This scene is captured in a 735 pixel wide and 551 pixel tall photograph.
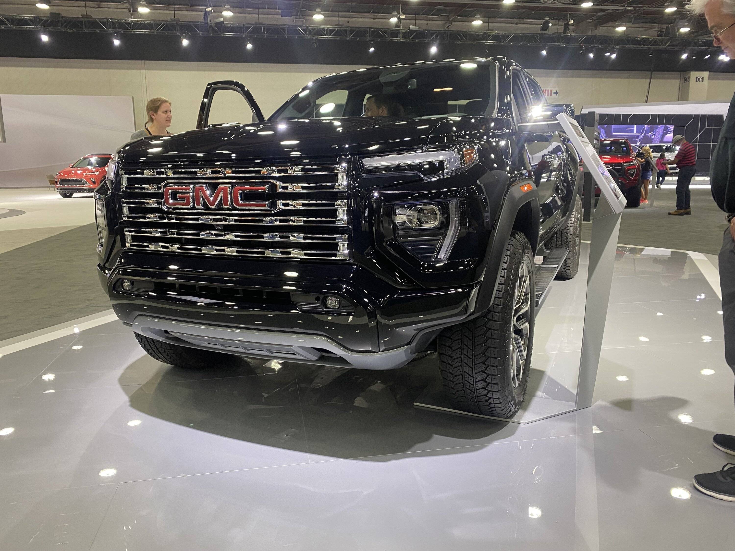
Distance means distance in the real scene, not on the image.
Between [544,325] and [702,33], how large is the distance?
20824mm

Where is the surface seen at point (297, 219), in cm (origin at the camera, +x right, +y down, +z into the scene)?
(-24, -19, 195)

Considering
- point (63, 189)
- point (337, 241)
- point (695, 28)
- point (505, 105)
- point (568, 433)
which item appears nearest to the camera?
point (337, 241)

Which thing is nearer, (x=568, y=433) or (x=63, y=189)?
(x=568, y=433)

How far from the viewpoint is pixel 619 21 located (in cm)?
1908

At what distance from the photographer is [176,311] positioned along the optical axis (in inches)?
83.2

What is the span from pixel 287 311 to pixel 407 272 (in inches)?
16.7

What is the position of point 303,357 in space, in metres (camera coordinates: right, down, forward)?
(-0.23, 0.30, 2.08)

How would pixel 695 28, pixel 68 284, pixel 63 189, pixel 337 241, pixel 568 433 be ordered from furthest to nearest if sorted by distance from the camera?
pixel 695 28 > pixel 63 189 > pixel 68 284 > pixel 568 433 > pixel 337 241

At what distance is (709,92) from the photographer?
22312mm

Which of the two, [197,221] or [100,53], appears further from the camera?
[100,53]

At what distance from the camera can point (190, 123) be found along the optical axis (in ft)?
60.3

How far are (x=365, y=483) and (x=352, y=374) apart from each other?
0.95 meters

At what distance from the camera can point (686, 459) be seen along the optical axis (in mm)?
2082

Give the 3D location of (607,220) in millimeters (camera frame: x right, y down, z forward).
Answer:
(1024, -235, 2438)

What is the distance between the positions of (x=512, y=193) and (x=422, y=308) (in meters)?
0.62

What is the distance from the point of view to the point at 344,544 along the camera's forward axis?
1.66 m

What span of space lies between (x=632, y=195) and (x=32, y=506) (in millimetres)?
11900

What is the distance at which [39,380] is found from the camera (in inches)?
113

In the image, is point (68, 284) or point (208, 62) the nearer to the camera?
point (68, 284)

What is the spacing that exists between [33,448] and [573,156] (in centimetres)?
379

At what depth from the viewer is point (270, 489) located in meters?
1.95

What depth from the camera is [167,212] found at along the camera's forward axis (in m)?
2.16
